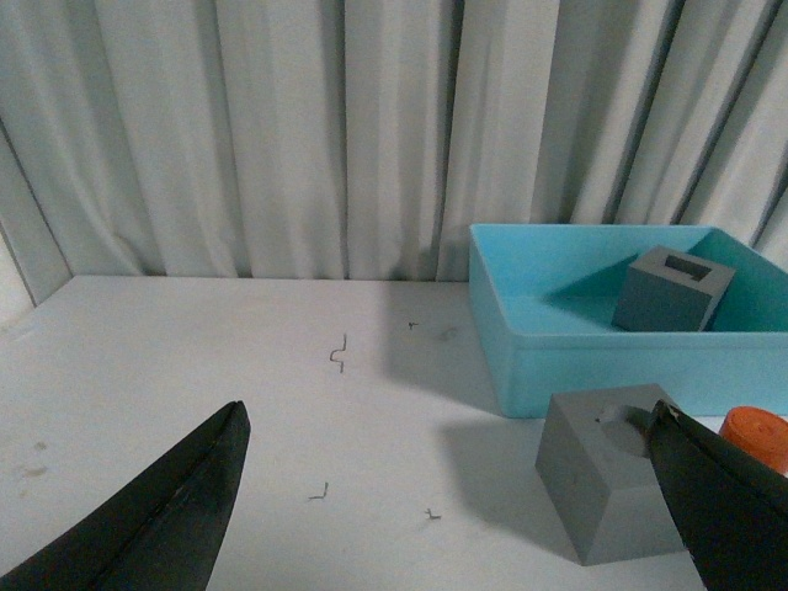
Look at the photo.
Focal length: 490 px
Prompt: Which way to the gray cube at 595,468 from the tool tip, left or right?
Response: right

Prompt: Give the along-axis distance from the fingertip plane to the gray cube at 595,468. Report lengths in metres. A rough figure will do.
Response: 0.14 m

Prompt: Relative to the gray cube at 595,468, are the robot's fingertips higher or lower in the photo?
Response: higher

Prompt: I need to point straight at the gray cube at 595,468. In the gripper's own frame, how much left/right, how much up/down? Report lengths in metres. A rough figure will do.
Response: 0.12 m to the right, then 0.18 m down

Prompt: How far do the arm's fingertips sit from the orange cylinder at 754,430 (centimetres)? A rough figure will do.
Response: 35 cm

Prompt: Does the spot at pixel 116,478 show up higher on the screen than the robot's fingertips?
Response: no

